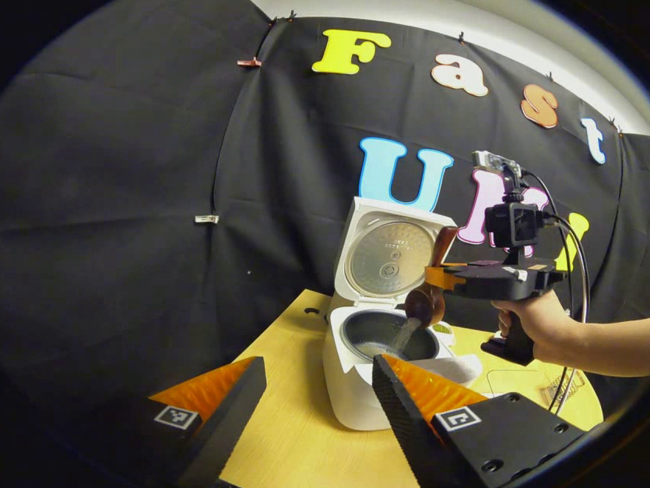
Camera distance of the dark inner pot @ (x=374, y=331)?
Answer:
0.54 metres
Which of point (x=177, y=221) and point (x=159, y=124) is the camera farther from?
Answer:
point (x=177, y=221)
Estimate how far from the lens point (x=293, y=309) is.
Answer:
0.75 metres
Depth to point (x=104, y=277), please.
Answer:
0.47 metres
